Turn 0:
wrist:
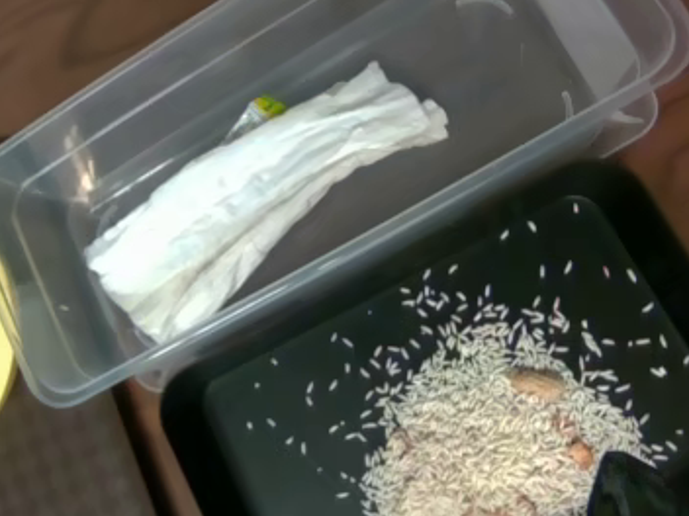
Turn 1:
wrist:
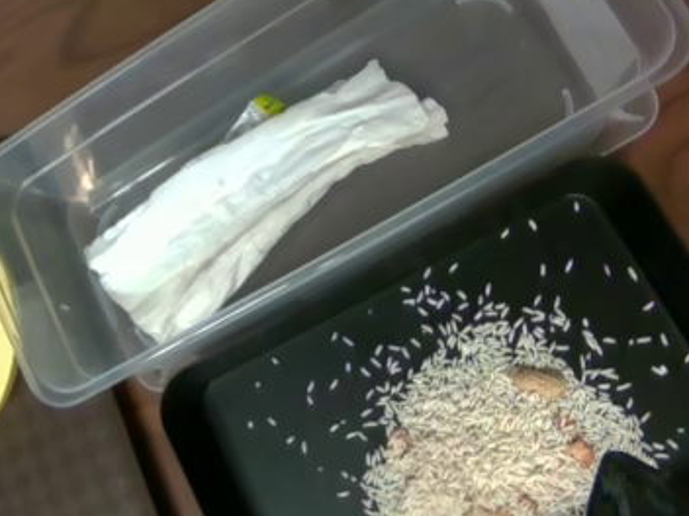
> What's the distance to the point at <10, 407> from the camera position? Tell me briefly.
The point at <10, 407> sits 0.385 m from the camera.
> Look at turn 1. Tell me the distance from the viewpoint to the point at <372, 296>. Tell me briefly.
Measured from the camera, the point at <372, 296> is 0.363 m away.
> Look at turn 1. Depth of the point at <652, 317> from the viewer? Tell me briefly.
The estimated depth of the point at <652, 317> from the camera is 0.342 m.
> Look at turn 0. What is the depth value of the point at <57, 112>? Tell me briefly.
The range from the camera to the point at <57, 112> is 0.294 m.
